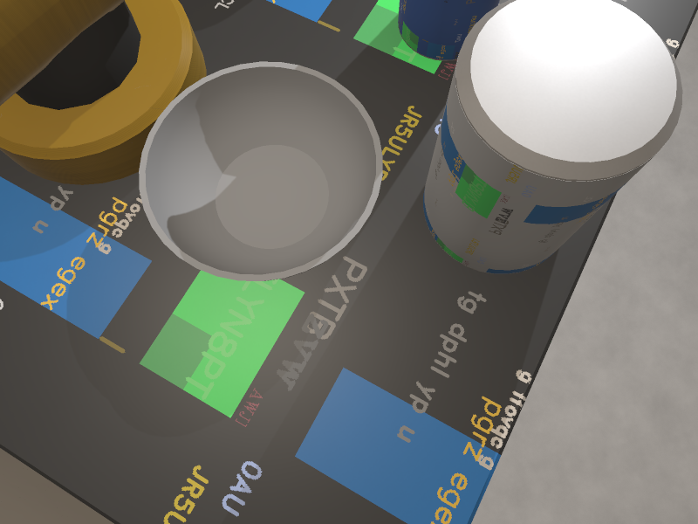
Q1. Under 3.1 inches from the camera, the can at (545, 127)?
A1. No.

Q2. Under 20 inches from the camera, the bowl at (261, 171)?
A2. Yes.

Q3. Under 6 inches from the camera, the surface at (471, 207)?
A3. No.

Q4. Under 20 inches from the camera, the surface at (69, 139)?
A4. Yes.

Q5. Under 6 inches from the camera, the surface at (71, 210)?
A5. No.

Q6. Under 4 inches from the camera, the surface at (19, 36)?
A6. No.

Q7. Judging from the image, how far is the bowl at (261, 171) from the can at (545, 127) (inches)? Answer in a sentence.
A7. The distance separating the bowl at (261, 171) and the can at (545, 127) is roughly 6.2 inches.

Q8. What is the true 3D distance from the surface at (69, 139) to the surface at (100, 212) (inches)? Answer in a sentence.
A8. The distance from the surface at (69, 139) to the surface at (100, 212) is 1.6 inches.

